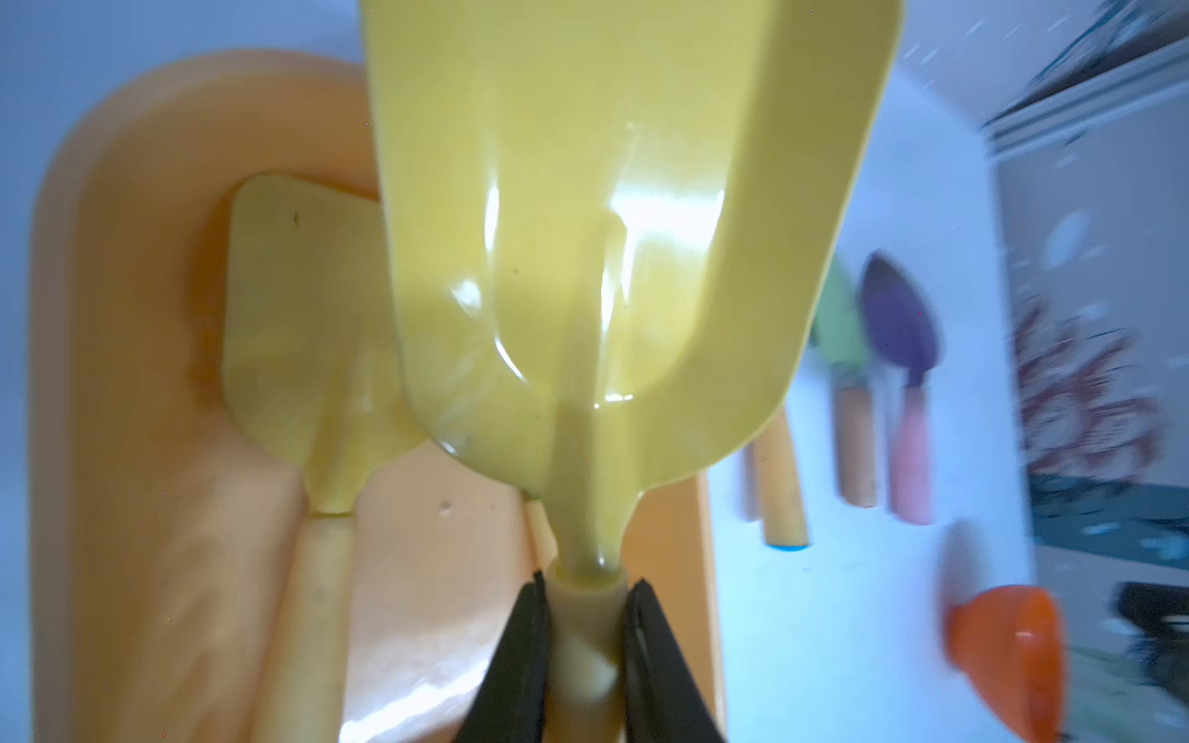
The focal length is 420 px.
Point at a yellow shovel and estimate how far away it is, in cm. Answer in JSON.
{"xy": [311, 391], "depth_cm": 14.1}
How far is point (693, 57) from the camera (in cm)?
7.4
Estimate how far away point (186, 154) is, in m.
0.097
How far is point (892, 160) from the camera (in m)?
0.403
